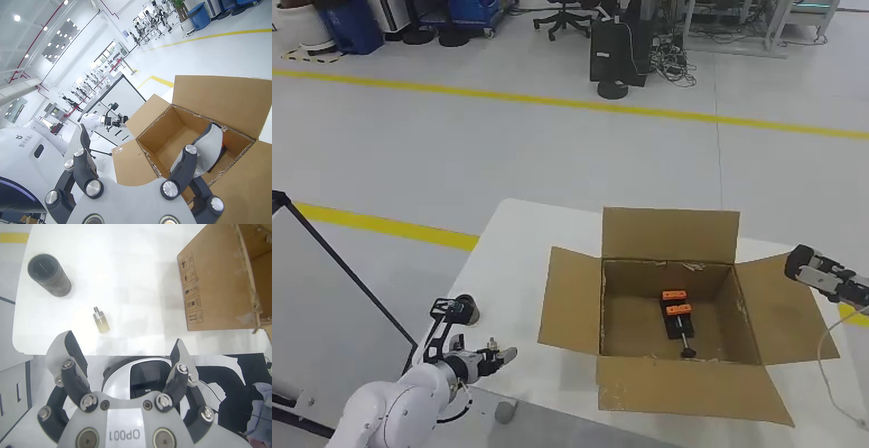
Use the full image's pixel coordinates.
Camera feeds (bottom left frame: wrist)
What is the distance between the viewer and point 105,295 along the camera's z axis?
9.75 inches

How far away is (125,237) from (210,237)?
203mm

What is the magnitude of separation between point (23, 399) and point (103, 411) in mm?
999

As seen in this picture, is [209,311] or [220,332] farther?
[220,332]

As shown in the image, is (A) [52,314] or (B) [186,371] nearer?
(B) [186,371]

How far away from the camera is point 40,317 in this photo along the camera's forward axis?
21.2 cm

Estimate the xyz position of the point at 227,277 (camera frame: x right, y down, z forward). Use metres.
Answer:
(0.185, -0.107, 0.175)

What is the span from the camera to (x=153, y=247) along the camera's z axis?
282 millimetres

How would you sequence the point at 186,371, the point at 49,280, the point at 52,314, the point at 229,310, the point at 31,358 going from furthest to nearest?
the point at 31,358 → the point at 52,314 → the point at 229,310 → the point at 49,280 → the point at 186,371

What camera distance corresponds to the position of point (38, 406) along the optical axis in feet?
2.36

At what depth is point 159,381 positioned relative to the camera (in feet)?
2.30

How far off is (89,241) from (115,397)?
25.25 inches

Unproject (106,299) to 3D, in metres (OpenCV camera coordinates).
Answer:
(-0.055, -0.086, 0.248)

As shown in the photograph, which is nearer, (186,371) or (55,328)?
(186,371)

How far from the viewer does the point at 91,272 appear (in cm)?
24.0

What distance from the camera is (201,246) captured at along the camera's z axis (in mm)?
215

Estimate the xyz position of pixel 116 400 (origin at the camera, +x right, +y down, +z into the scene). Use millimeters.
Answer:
(-8, 41, 61)

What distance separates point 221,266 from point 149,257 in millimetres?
177

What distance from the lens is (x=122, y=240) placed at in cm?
25.9

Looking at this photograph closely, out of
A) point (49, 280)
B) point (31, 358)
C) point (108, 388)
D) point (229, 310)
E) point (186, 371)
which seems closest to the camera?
point (186, 371)

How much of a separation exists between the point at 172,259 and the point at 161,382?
2.297 feet

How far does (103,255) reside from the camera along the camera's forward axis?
0.811 feet

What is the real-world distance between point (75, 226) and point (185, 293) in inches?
13.38
